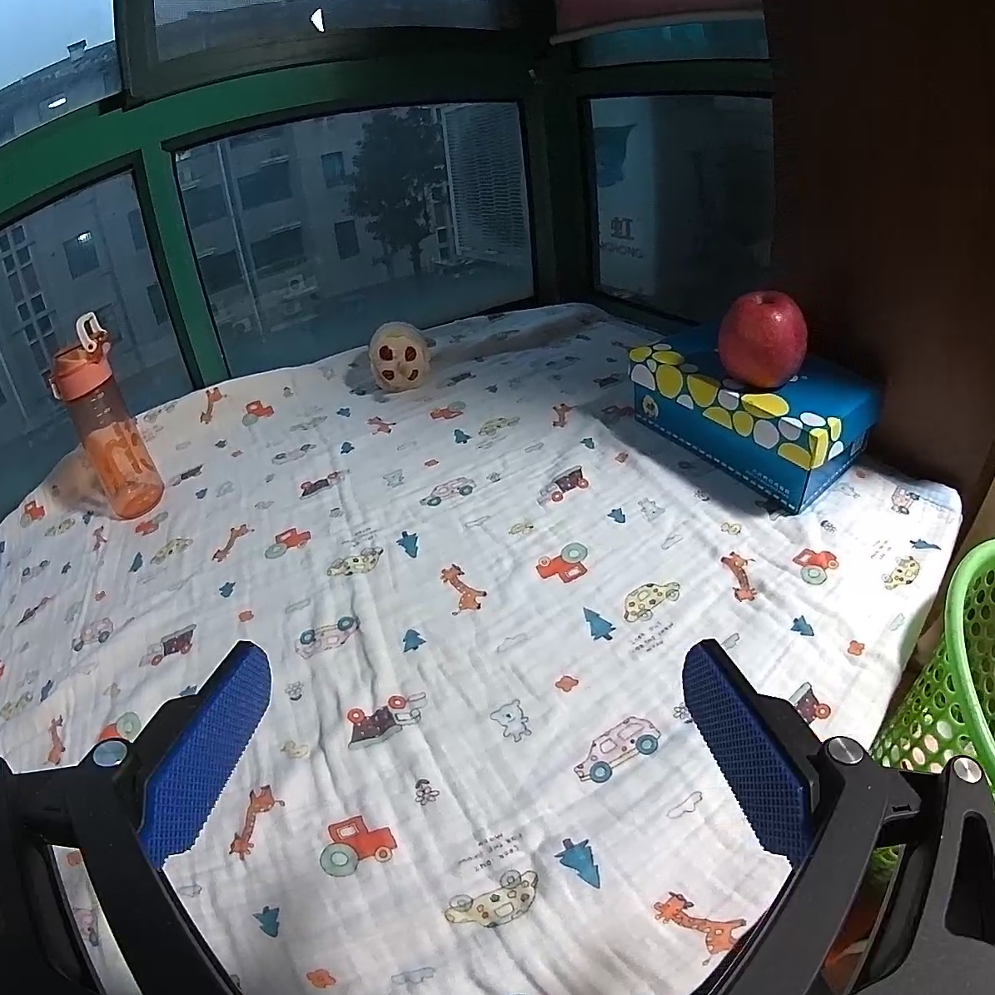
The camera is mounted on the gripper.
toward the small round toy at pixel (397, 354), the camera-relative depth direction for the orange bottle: farther
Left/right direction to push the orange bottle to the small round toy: right.
